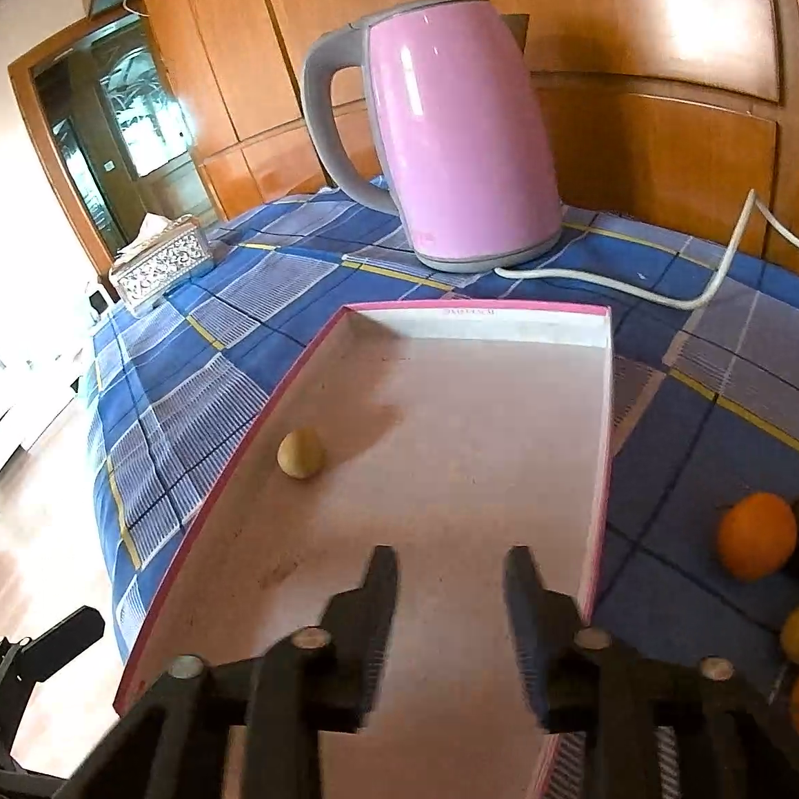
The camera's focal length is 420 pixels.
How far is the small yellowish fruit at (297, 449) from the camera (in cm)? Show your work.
Real span ≈ 2.6 cm
Opposite edges: (289, 432), (311, 476)
Apparent span = √((311 - 289)² + (476 - 432)²) = 49 px
Depth = focal length × real span / apparent span = 420 × 2.6 / 49 = 22.3 cm
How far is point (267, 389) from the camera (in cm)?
29.5
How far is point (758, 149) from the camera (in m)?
0.23
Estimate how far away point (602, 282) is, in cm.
28.5
